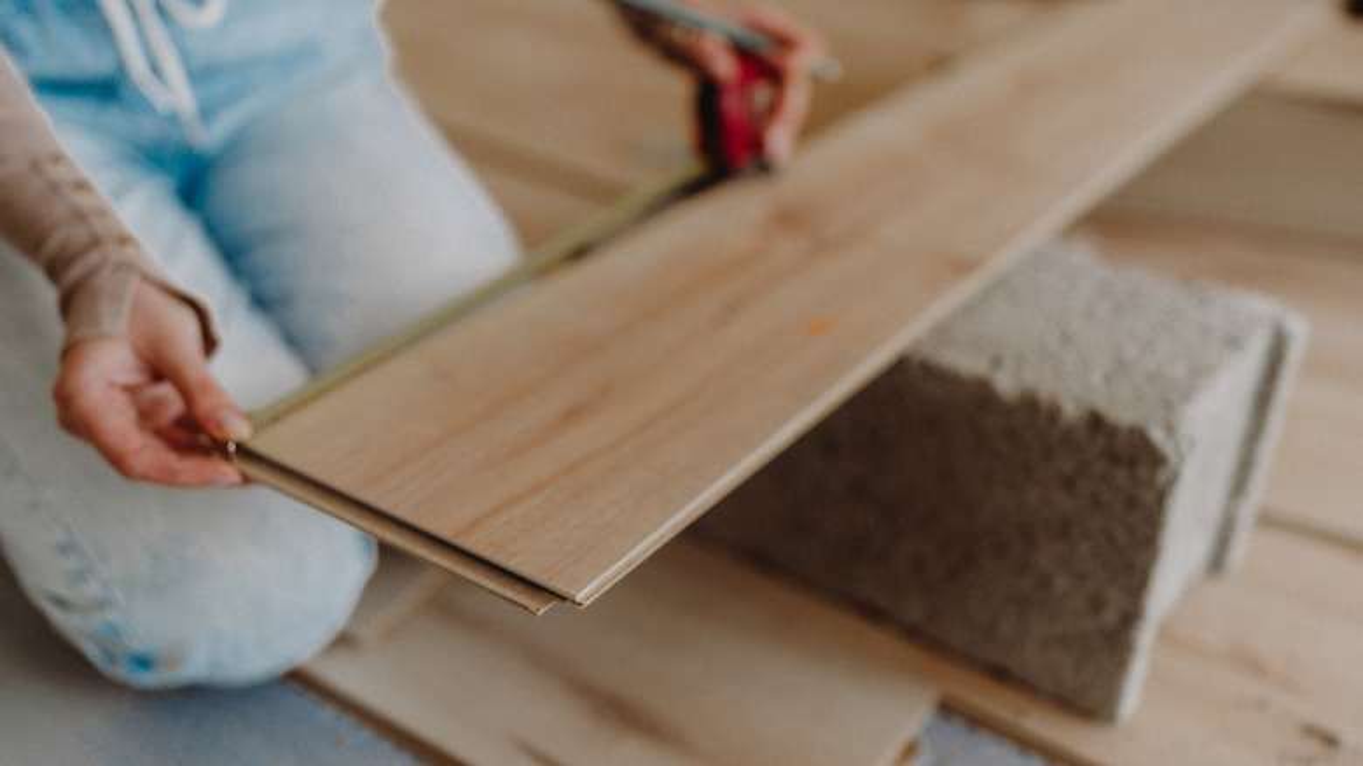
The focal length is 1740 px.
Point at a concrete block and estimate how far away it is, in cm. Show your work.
Location: (1038, 471)
Opposite edges: (787, 571), (1300, 350)
Size in pixels = sqrt((1300 - 787)^2 + (571 - 350)^2) = 559 px
Real size: about 33.0 cm
Distance from the camera = focal length * real size / size in pixels = 1740 * 33.0 / 559 = 102.7 cm
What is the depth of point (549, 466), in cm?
83.2
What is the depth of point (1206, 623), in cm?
110.4
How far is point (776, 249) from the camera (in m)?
1.02
